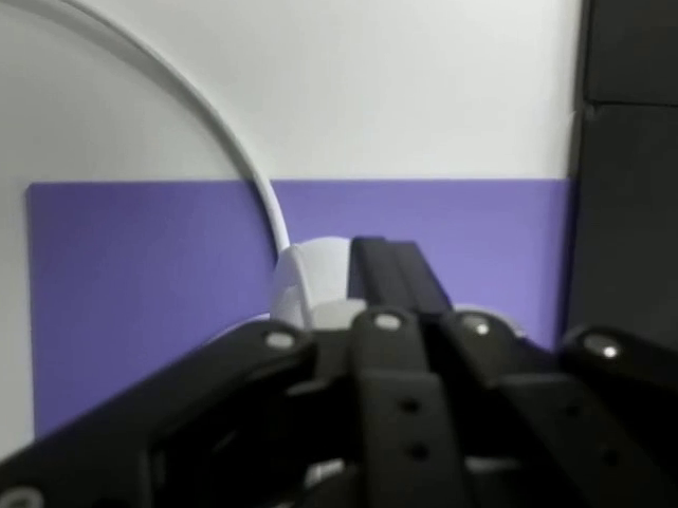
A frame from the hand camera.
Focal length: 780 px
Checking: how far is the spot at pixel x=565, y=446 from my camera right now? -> 96 millimetres
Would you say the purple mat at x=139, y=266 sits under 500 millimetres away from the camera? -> yep
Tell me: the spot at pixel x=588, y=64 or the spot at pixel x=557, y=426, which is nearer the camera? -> the spot at pixel x=557, y=426
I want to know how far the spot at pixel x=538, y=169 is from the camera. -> 373 millimetres
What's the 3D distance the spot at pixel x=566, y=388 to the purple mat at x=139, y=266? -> 267 millimetres
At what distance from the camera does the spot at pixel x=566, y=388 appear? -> 108 millimetres
